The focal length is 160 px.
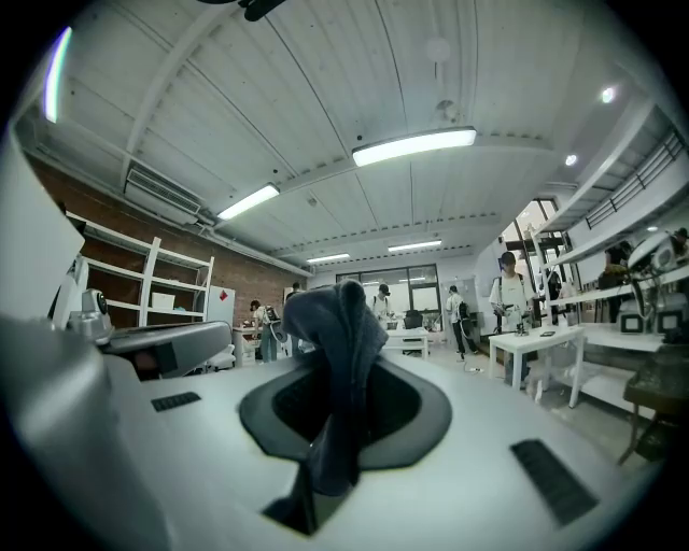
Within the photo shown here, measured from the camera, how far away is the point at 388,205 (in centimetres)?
271.3

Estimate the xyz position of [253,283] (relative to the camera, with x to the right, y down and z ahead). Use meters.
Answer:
(-2.506, 0.372, 3.903)

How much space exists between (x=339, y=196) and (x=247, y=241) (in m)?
2.95

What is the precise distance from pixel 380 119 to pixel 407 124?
0.954 feet

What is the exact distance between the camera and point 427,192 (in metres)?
2.34

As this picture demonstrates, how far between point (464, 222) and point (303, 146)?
330.1 centimetres

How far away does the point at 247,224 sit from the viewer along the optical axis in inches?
121.58

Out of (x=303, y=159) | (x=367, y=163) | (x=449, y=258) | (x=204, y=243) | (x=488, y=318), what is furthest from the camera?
(x=449, y=258)

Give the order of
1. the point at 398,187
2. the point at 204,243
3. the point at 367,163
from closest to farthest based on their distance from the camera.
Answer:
the point at 367,163, the point at 398,187, the point at 204,243

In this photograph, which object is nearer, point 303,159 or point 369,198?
point 303,159

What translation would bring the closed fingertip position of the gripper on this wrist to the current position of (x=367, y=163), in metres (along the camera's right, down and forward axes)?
(0.192, -1.118, 1.346)

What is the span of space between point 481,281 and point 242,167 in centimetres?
602.3

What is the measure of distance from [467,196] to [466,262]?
9.130 feet

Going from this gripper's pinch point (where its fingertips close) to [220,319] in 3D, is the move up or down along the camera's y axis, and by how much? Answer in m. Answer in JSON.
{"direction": "down", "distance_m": 0.845}

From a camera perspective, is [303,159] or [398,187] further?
[398,187]

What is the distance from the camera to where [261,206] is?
2.58 meters

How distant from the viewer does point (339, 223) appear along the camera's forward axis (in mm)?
3292

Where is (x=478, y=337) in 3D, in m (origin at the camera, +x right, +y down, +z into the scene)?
(3.531, 1.859, 3.559)

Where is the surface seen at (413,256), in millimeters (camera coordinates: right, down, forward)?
(2078, -410, 4998)

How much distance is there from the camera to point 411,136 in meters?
1.15

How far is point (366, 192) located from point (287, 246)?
9.402ft

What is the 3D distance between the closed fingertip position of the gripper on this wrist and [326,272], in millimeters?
5749

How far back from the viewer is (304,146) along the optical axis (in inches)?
62.59

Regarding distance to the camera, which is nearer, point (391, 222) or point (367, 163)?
point (367, 163)

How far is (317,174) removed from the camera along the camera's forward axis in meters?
1.88

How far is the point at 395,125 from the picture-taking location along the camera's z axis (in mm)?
1333

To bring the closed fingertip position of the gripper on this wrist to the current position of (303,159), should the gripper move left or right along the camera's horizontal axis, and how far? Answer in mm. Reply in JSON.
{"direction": "left", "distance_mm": 567}
